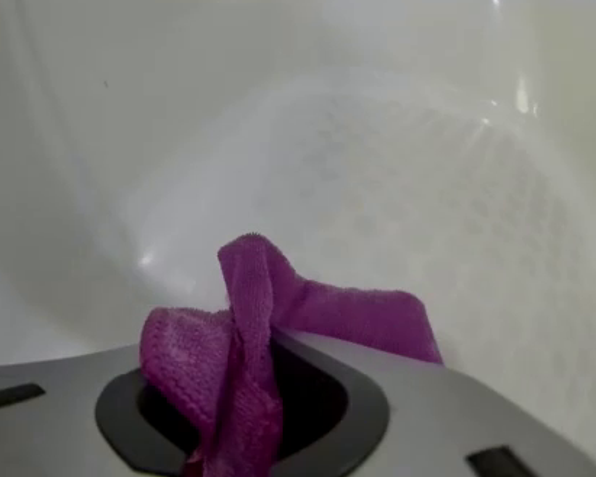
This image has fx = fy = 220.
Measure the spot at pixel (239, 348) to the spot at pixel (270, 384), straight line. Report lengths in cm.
The distance is about 2.0 cm.
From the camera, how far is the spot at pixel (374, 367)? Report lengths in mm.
Roughly 73 mm from the viewpoint.
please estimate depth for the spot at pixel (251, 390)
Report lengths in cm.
Approximately 8.1 cm.
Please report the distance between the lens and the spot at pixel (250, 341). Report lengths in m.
The spot at pixel (250, 341) sits about 0.090 m away.
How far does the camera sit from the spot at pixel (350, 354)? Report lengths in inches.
Somewhere near 3.3 in.
